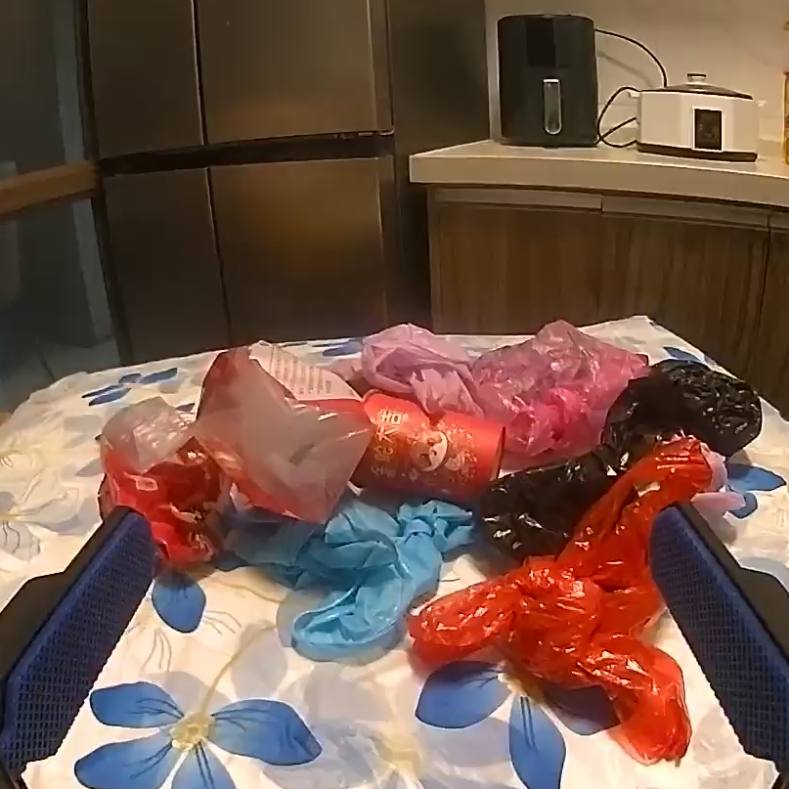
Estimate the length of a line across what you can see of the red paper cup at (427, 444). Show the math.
Real span ~ 4.7 cm
Edge pixels: (421, 495), (432, 414)
Span in pixels = sqrt((432 - 421)**2 + (495 - 414)**2) = 82 px
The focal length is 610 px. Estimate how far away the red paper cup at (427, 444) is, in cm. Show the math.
Distance from the camera = focal length * real span / span in pixels = 610 * 4.7 / 82 = 35.0 cm
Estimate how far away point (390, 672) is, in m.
0.25
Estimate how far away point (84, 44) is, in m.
1.12
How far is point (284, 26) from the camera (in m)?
0.91
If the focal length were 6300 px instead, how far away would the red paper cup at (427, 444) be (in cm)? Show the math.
Distance from the camera = focal length * real span / span in pixels = 6300 * 4.7 / 82 = 361.1 cm
